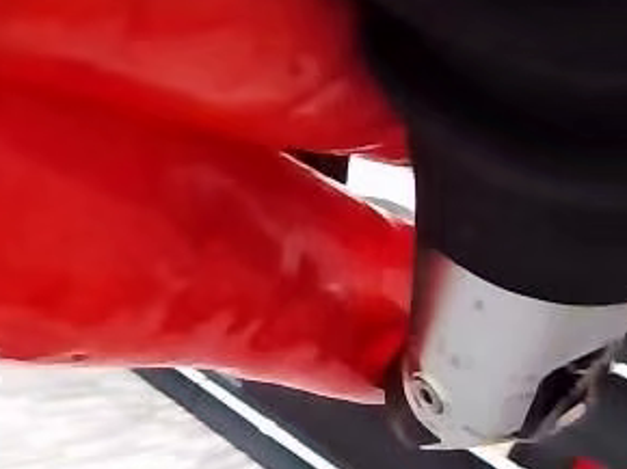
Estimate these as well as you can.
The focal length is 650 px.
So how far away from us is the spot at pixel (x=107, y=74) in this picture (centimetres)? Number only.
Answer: 6.8
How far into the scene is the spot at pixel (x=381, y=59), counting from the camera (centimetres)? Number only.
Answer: 7.1
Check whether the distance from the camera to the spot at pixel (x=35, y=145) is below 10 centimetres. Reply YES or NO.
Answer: YES.
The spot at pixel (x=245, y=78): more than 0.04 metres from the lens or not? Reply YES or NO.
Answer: YES.
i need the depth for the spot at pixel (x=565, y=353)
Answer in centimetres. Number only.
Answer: 9.7
